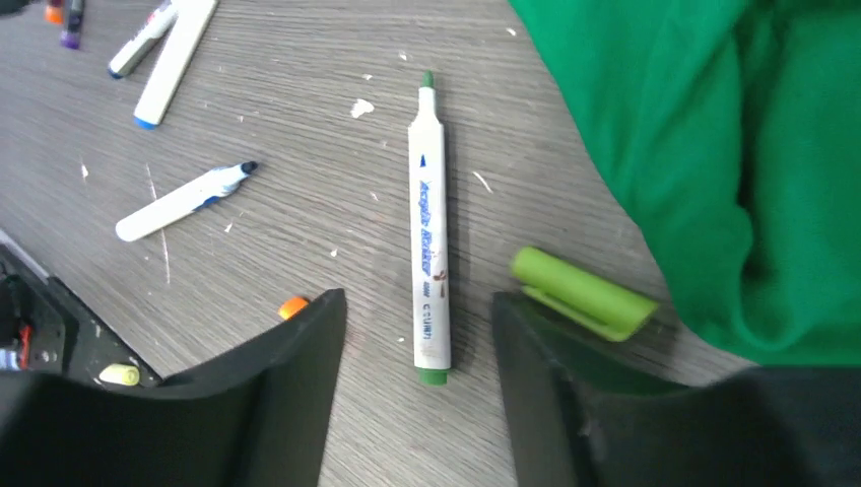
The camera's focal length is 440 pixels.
Give me the range from the camera to the yellow cap @ <121, 374>. Give it in inches. A rough figure will do.
Answer:
I'd say 12 in.
Would a ruler show the green-tipped pen as wider than 1 in? Write 1 for yes and 0 for no.
Answer:
0
Give the depth of the lime green cap @ <581, 294> relative to the camera. Give it in inches. A rough figure will do.
Answer:
5 in or so.
What's the real length of the green-tipped pen, longest dimension (inches)? A rough figure will do.
Answer:
5 in or so.
Calculate the distance from the green-tipped pen @ <428, 217> to the yellow cap @ <121, 374>. Give it in inches. A rough figure will do.
Answer:
Just about 10 in.
